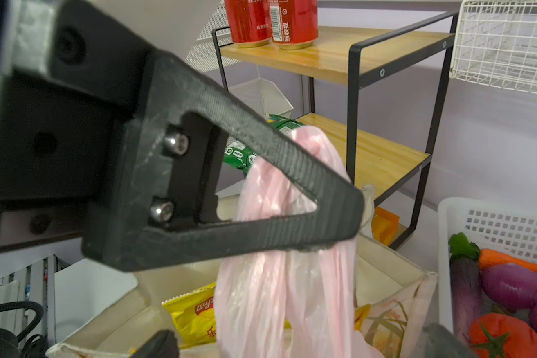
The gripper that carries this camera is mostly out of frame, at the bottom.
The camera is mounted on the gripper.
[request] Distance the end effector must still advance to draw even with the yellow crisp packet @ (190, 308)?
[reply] In the pointing direction, the distance still to close between the jaws and the yellow crisp packet @ (190, 308) is 128 mm.
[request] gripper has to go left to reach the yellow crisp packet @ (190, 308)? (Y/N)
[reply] Y
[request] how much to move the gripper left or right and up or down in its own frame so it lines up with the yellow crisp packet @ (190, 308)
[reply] The alignment correction needed for the yellow crisp packet @ (190, 308) in the gripper's own frame is 100 mm to the left and 134 mm down.
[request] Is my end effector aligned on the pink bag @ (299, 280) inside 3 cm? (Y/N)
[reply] Y
